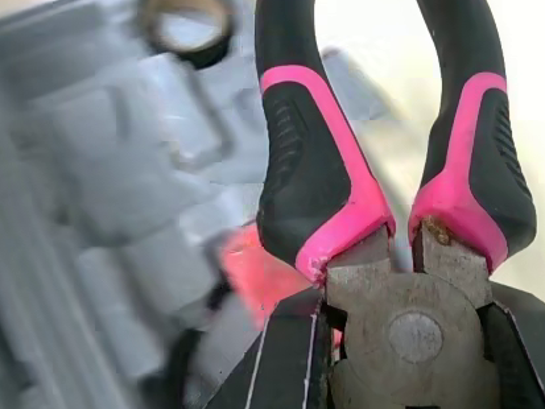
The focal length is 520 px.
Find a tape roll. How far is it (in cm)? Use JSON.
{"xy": [192, 4], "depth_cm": 24.0}
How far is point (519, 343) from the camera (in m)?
0.07
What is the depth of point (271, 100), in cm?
9.5
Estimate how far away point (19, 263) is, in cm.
18.8
